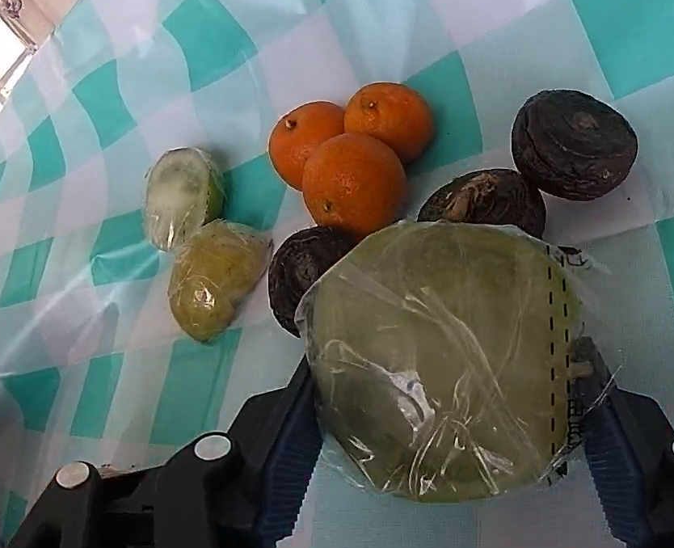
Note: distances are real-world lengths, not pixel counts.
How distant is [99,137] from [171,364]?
206 millimetres

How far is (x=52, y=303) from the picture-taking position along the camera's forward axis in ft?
1.08

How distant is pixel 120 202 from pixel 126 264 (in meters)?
0.05

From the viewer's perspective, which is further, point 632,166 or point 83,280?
point 83,280

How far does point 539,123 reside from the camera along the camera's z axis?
0.440 ft

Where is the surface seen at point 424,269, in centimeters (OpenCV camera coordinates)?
(1.8, -0.1, 9.9)

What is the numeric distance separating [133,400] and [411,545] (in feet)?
0.62

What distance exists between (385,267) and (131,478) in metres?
0.07

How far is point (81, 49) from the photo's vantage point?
0.32 m

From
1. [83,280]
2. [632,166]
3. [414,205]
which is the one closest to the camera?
[632,166]

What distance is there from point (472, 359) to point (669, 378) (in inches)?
2.22

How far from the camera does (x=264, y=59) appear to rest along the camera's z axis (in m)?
0.27

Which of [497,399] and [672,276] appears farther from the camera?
[672,276]

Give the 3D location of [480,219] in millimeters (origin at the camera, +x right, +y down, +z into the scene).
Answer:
(42, -16, 141)

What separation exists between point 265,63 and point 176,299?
0.465 ft

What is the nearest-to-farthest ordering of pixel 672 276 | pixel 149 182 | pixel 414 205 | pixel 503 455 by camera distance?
pixel 503 455, pixel 672 276, pixel 414 205, pixel 149 182

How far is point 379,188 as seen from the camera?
0.18 metres

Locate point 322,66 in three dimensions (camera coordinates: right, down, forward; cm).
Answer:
(-1.1, -10.9, 25.0)

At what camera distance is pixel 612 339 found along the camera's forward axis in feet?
0.38

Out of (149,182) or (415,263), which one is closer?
(415,263)

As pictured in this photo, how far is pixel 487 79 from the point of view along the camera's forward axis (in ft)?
0.63

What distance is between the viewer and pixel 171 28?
28.2cm

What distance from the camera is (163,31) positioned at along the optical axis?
28.6 centimetres
